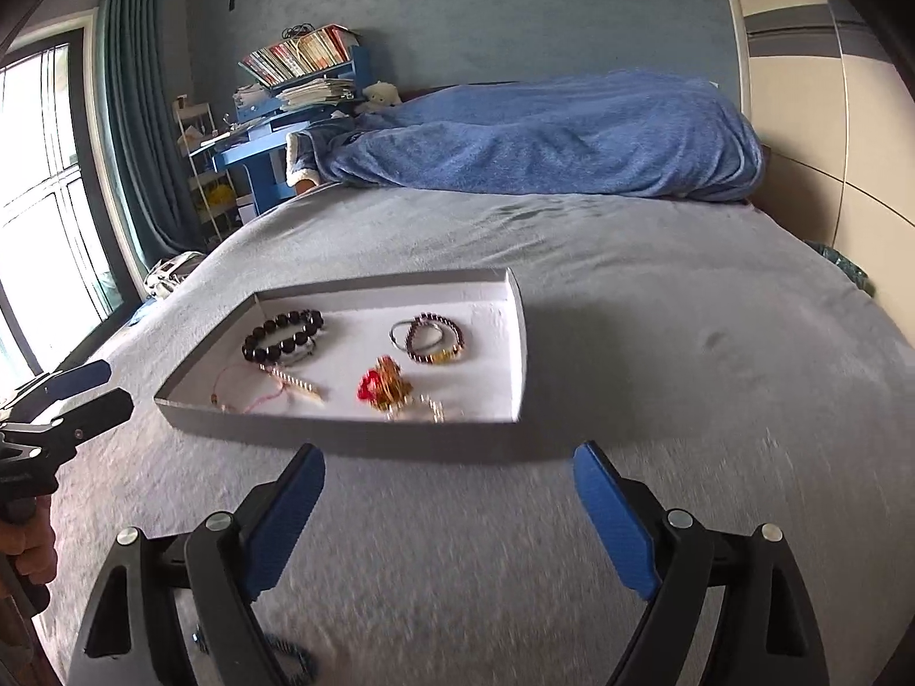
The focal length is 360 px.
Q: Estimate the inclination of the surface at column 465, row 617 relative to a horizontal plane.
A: 0°.
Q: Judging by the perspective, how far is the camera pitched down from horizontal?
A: 35°.
